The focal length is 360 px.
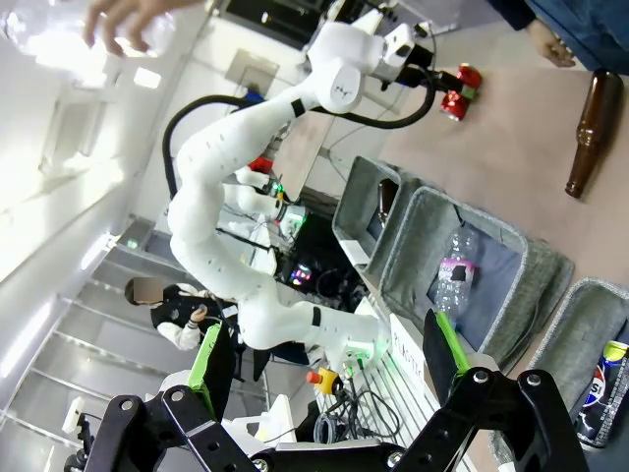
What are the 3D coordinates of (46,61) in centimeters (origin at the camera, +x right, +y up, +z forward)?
(-174.6, 118.3, 163.8)

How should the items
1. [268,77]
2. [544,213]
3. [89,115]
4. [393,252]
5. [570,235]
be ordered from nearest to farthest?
[570,235]
[544,213]
[393,252]
[89,115]
[268,77]

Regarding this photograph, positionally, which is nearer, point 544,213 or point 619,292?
point 619,292

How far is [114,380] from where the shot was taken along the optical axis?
2.64 meters

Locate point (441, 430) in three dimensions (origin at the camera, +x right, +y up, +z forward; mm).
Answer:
(31, -46, 76)

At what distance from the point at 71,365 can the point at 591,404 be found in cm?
333.4

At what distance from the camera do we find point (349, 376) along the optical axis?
95.2 centimetres

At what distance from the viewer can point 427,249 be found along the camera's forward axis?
64.9cm

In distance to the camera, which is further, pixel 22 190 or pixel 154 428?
pixel 22 190

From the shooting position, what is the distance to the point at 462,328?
0.54m

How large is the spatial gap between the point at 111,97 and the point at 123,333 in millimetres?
2307

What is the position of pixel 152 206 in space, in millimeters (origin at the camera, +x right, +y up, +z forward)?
(-2371, 543, 4872)

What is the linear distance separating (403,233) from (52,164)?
274.8 centimetres

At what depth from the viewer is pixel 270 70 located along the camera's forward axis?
4557 mm

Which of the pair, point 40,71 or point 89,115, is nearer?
point 40,71

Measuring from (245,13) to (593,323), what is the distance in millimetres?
5270

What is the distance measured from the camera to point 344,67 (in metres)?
0.60

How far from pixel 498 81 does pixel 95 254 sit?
13.603ft

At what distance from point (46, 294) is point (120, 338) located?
85.8 cm

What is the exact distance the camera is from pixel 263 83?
15.106 ft

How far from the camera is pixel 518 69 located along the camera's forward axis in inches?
22.62

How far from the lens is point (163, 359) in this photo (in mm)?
3184

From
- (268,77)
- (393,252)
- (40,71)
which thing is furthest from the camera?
(268,77)
